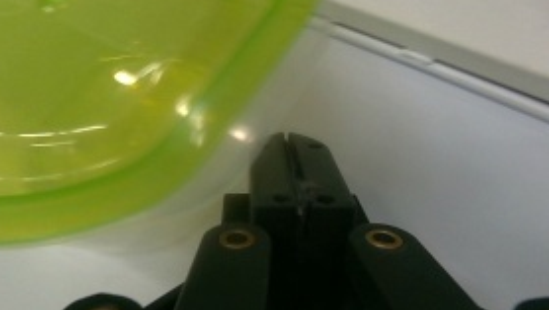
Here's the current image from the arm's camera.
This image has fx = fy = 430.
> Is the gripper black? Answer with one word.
Yes
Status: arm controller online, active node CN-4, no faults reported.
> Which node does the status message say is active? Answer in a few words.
CN-4
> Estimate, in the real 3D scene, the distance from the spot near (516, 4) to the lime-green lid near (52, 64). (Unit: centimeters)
roughly 15.7 centimetres
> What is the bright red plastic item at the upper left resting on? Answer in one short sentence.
The plastic item at the upper left is lime green, not red, and it appears to be over a white surface.
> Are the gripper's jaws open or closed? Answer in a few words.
Closed, or very nearly so.
